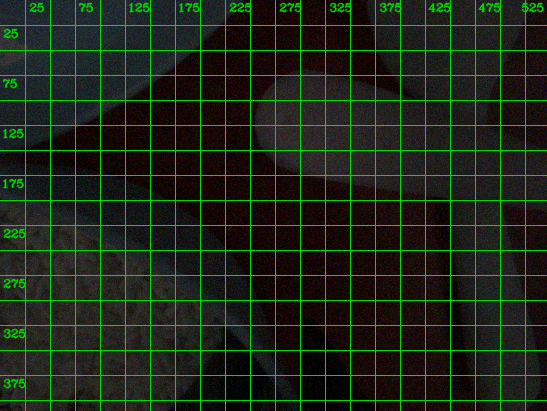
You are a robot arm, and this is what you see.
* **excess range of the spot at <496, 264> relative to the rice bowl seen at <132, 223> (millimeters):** 31
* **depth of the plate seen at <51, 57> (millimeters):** 77
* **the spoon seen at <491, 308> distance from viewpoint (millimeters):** 104
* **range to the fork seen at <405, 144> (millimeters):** 79
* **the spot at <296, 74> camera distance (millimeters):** 72
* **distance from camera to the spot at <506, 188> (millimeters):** 85
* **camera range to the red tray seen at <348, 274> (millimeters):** 103
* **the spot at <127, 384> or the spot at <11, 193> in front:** spot at <11, 193>
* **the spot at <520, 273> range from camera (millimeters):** 107
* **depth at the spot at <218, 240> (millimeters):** 95
